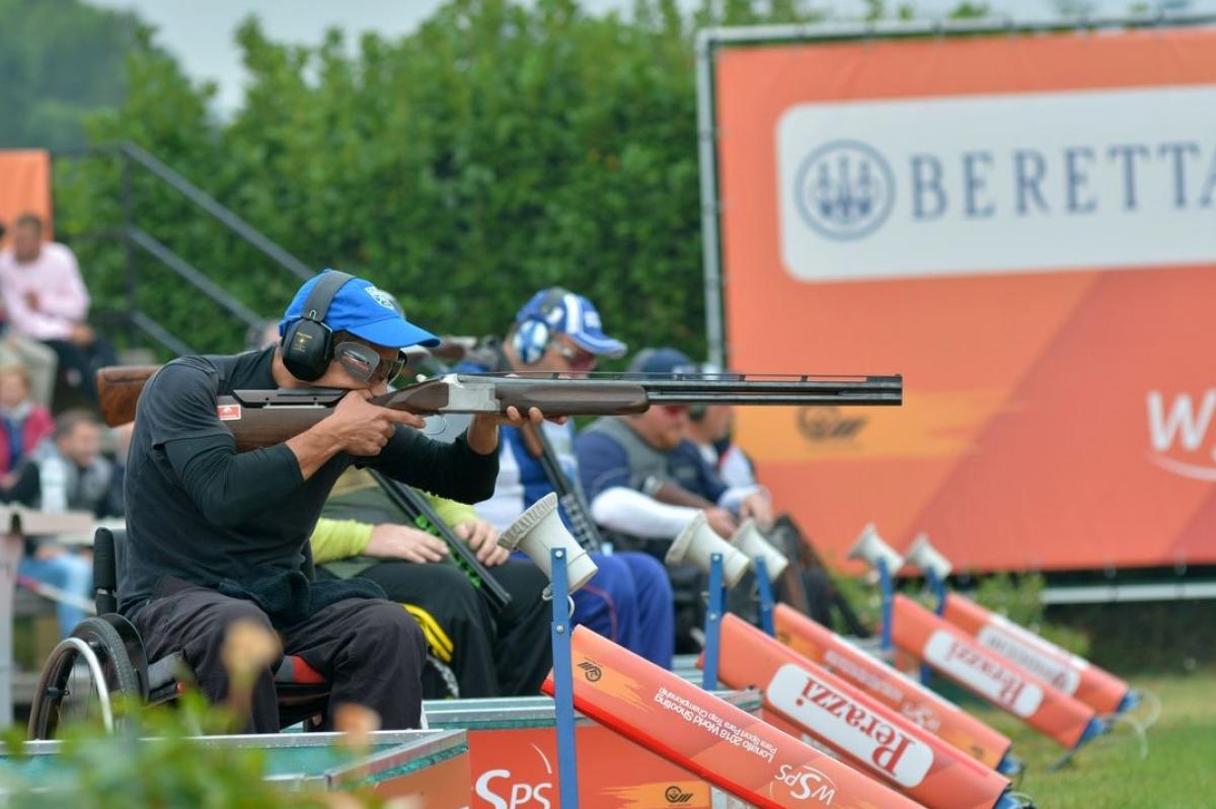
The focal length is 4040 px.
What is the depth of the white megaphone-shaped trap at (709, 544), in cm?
1318.7
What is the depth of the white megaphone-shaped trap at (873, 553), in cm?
1839.1
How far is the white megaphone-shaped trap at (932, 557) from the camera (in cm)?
1934.4
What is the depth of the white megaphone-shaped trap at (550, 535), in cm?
963.3
